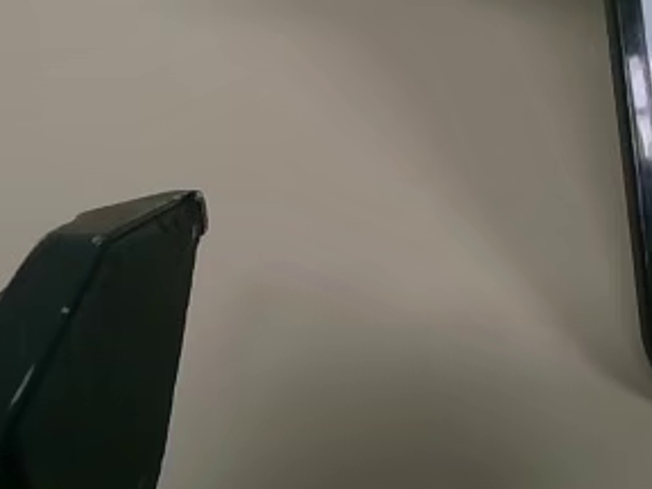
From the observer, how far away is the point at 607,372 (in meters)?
0.147

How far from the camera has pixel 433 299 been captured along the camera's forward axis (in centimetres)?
15.7

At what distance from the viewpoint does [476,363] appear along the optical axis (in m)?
0.148

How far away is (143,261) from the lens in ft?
0.283

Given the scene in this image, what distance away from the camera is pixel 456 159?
0.598 ft

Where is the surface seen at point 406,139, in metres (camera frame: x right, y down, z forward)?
(0.017, -0.022, 0.186)

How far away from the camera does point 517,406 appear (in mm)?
143

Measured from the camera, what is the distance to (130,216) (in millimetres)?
89

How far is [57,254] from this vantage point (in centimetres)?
7.8

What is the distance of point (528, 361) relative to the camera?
0.149m

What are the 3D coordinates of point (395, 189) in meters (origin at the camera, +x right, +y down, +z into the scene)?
(0.014, -0.011, 0.175)
